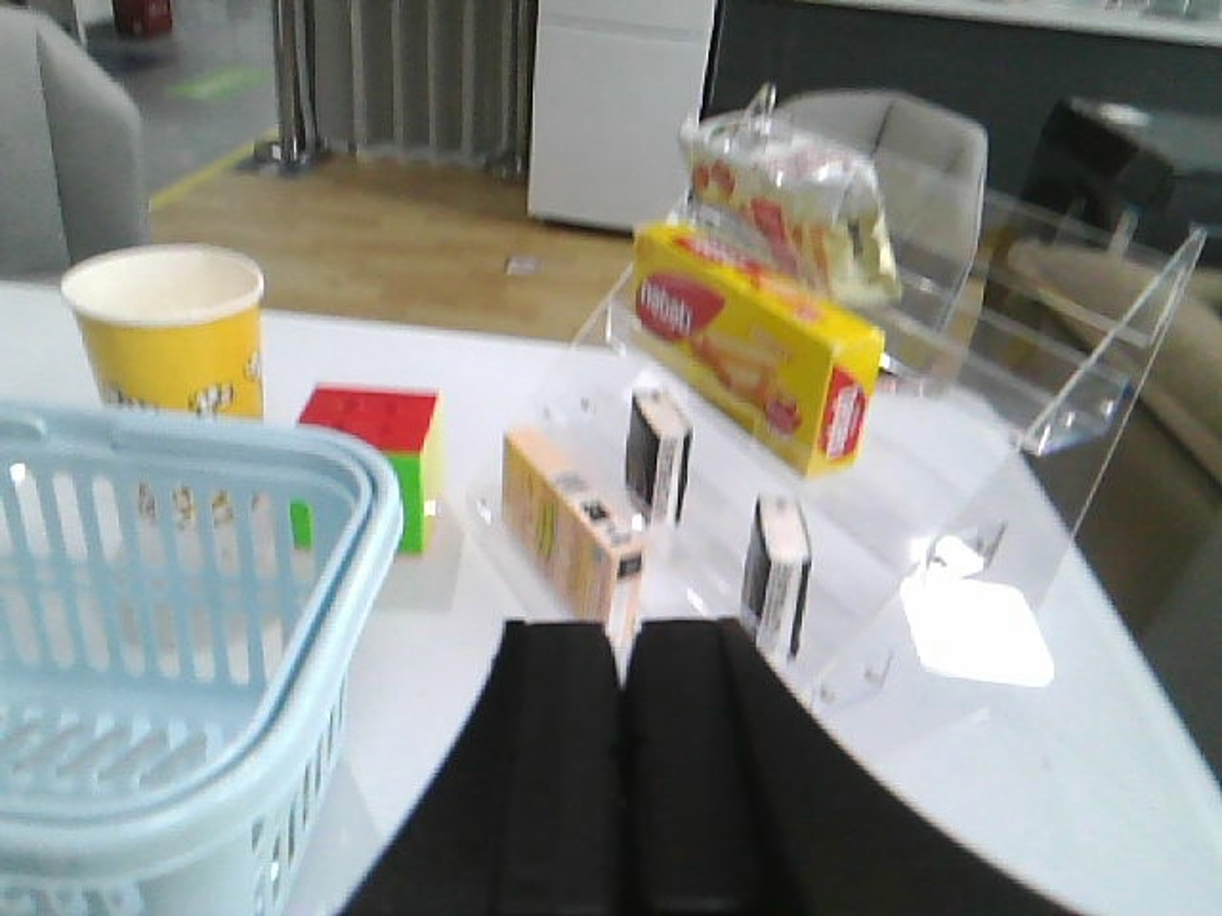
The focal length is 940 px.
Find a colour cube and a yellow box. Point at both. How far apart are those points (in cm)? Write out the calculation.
Colour cube: pixel (396, 420), depth ≈ 64.3 cm
Yellow box: pixel (783, 357), depth ≈ 51.5 cm
Difference across the image ≈ 24.3 cm
Depth difference = 64.3 − 51.5 = 12.8 cm
Distance = √(difference across the image² + depth difference²) = √(24.3² + 12.8²) = 27.5 cm
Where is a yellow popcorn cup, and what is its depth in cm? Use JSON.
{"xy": [193, 315], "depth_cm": 56.8}
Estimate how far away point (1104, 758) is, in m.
0.57
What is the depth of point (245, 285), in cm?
61.7
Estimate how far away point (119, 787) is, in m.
0.48
